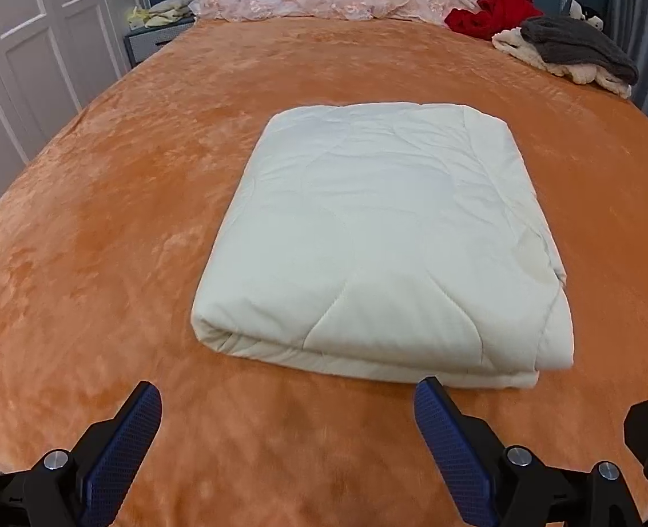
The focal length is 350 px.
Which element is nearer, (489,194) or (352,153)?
(489,194)

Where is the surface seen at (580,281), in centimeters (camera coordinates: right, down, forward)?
(28.0, 1.2, 31.1)

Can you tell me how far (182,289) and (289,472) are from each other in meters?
0.18

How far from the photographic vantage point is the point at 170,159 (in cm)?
44.8

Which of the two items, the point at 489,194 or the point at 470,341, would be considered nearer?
the point at 470,341

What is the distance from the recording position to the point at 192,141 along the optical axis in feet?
1.57

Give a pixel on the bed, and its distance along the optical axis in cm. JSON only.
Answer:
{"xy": [71, 273], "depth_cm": 31.3}

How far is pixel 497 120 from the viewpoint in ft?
1.02

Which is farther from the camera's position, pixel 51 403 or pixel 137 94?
pixel 137 94

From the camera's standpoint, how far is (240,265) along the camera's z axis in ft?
0.70

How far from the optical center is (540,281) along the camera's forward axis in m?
0.18

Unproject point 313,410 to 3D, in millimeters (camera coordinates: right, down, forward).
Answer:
(-6, 102, 233)

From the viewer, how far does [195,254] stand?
331mm

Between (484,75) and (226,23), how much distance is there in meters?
0.95

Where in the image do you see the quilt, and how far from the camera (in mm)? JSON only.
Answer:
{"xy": [380, 245], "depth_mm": 202}

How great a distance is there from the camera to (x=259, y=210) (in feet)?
0.79

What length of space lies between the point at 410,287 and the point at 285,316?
0.236ft

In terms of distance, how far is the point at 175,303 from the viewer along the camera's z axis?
29.3 centimetres

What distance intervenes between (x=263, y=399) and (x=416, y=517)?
13.9 centimetres
